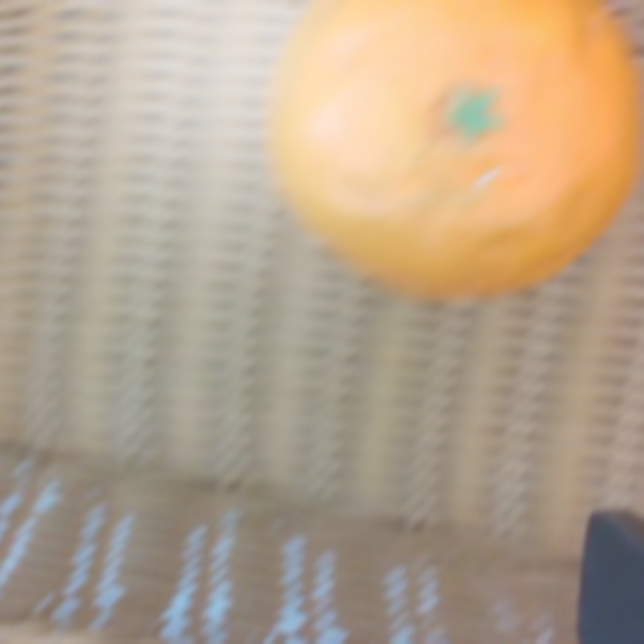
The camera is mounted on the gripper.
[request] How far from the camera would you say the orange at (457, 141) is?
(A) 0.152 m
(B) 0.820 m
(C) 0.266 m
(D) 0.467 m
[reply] A
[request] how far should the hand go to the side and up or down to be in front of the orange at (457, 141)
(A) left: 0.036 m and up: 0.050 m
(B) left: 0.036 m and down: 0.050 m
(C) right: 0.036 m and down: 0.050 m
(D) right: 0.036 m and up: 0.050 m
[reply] D
